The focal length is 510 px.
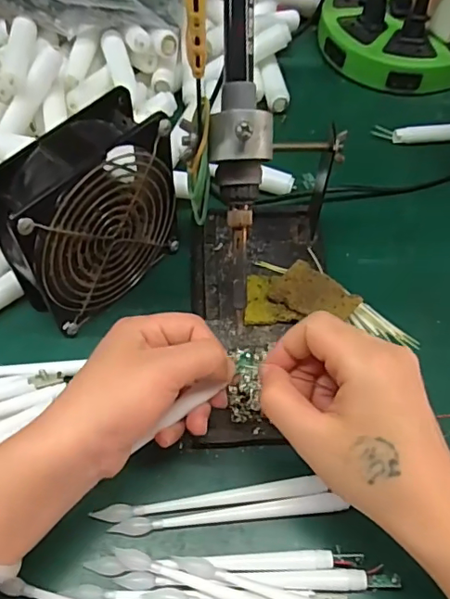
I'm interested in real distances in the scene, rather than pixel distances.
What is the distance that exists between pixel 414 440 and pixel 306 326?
0.077m

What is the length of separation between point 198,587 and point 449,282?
29.5cm

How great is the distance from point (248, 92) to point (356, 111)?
0.291 m

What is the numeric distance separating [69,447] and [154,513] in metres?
0.094

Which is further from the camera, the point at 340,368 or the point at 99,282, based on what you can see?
the point at 99,282

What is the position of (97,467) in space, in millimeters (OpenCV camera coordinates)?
(-65, 86, 246)

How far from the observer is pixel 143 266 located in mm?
400

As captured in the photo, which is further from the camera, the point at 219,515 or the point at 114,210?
the point at 114,210

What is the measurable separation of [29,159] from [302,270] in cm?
19.8

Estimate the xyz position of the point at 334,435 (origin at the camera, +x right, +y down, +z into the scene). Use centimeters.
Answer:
(5.3, 6.6, 24.4)

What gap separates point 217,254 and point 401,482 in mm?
228

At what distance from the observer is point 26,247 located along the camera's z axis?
0.302 m

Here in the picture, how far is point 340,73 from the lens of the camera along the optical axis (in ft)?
1.850

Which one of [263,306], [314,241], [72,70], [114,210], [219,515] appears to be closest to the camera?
[219,515]

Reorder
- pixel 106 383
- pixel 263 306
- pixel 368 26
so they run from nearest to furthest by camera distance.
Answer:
pixel 106 383 < pixel 263 306 < pixel 368 26

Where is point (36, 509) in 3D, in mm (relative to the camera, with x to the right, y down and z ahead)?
(-95, 105, 238)

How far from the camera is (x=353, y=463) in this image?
0.239 m

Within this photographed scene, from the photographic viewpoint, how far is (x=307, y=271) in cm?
38.9

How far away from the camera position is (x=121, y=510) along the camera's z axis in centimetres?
29.7

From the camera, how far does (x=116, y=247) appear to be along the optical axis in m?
0.360

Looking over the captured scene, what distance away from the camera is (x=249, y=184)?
0.274 m

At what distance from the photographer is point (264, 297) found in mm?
380

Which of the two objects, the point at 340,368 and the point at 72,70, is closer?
the point at 340,368
